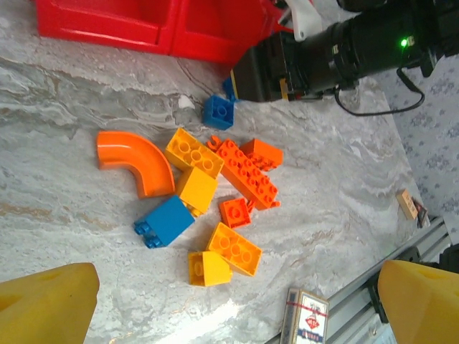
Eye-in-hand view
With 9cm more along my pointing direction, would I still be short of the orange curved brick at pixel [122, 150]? yes
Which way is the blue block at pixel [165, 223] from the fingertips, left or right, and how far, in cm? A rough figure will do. 6cm left, approximately.
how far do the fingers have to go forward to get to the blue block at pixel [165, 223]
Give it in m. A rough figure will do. About 0.14m, forward only.
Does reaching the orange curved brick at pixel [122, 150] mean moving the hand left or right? Left, as far as I can tell.
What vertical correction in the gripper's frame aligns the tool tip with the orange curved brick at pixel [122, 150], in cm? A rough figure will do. Shift 2cm down.
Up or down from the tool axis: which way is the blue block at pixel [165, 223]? It's down.
